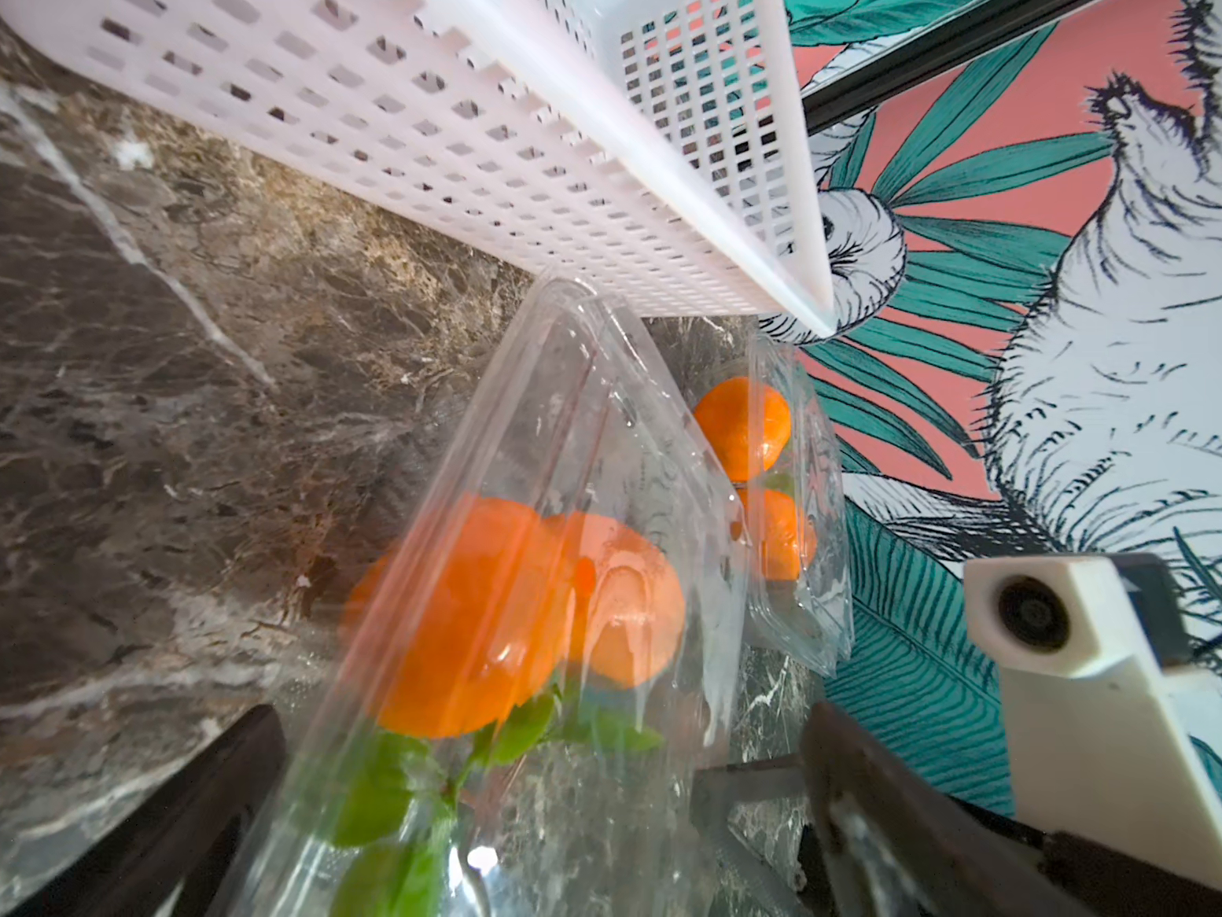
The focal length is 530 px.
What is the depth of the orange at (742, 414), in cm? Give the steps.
Real span ~ 5.7 cm
Opposite edges: (724, 382), (772, 466)
Apparent span = sqrt((772 - 724)**2 + (466 - 382)**2) = 97 px
Depth = focal length * real span / apparent span = 530 * 5.7 / 97 = 31.1 cm
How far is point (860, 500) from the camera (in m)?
0.568
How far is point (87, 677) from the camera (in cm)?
10.9
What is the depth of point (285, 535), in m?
0.144
